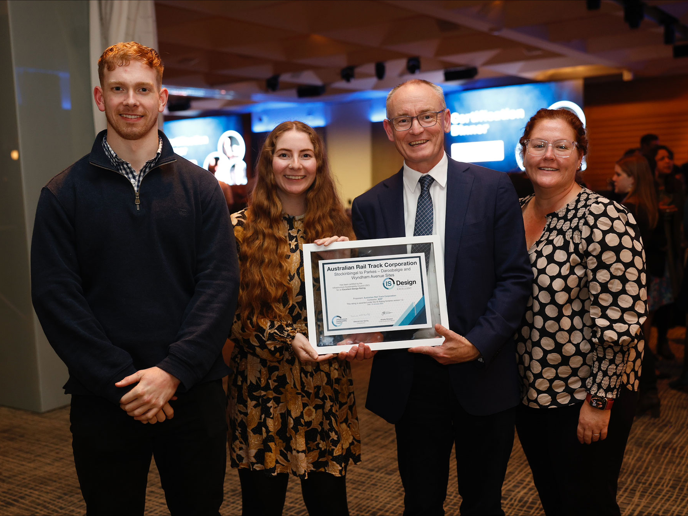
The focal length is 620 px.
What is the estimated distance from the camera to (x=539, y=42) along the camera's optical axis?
7.84 meters

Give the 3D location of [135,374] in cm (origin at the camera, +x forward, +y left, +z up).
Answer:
(173, 59, -33)

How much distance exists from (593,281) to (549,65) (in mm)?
8634

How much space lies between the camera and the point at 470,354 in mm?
1943

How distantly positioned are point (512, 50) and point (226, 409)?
317 inches

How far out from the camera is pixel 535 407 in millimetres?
2040

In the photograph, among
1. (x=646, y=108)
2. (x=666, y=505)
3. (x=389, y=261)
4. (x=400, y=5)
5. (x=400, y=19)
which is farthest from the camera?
(x=646, y=108)

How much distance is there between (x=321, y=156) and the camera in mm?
2249

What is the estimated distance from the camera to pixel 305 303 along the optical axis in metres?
2.14

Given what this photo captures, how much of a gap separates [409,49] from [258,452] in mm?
7244

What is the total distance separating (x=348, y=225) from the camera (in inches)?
88.6

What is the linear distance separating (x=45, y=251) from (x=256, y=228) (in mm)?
701

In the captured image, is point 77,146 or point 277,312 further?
point 77,146

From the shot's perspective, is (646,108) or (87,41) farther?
(646,108)

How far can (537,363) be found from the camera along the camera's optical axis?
2.02 metres

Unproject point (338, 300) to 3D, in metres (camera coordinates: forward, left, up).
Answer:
(2.02, 0.02, -0.14)

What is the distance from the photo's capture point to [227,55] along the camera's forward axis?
8.58m

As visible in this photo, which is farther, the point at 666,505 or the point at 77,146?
the point at 77,146

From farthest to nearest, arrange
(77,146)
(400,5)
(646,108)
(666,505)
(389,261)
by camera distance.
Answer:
(646,108)
(400,5)
(77,146)
(666,505)
(389,261)

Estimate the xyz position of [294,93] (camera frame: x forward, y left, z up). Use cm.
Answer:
(1214, 98, 324)

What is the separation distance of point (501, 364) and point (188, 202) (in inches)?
44.8

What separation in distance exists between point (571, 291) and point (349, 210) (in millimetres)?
9112

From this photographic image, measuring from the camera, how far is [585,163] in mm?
2203
